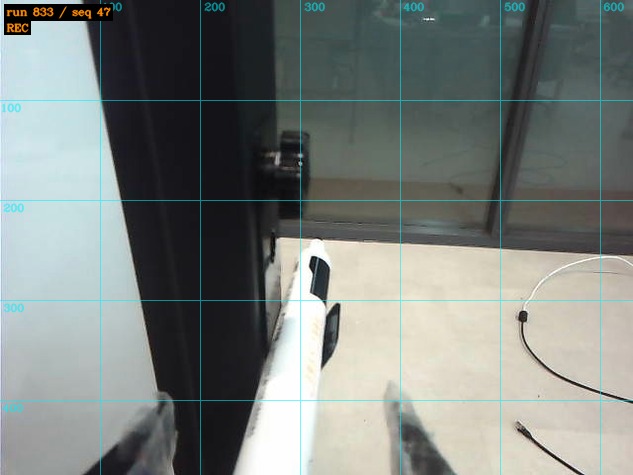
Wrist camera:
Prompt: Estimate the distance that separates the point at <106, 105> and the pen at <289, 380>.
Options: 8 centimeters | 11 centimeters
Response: 8 centimeters

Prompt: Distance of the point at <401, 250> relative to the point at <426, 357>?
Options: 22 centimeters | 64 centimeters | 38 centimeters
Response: 64 centimeters

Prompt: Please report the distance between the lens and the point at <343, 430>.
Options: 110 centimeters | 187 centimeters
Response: 110 centimeters

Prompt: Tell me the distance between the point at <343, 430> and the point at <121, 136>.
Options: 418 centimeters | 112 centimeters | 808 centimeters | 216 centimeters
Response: 112 centimeters

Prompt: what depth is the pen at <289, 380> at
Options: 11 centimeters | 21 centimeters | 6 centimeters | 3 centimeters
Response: 11 centimeters

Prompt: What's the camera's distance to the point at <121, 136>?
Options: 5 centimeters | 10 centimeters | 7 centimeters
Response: 10 centimeters

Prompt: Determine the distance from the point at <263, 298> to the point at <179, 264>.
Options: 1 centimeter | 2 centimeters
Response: 2 centimeters

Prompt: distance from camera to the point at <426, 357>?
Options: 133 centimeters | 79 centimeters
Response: 133 centimeters

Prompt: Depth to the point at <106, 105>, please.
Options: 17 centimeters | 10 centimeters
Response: 10 centimeters

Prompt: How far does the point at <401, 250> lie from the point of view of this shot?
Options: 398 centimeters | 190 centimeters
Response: 190 centimeters

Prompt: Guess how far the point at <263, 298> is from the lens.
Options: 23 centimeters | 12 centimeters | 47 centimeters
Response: 12 centimeters

